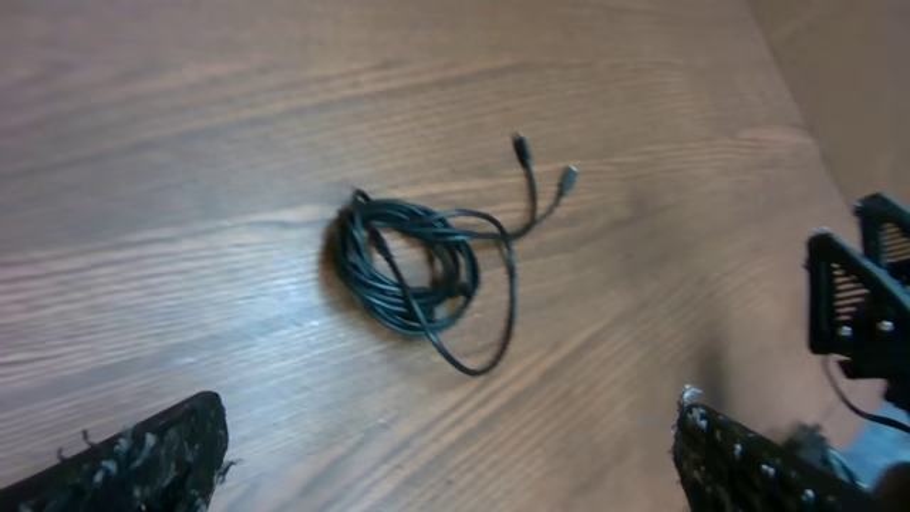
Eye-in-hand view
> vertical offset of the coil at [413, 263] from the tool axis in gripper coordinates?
down 0.092 m
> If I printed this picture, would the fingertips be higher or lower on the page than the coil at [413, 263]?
lower
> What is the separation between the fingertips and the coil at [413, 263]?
0.271 m
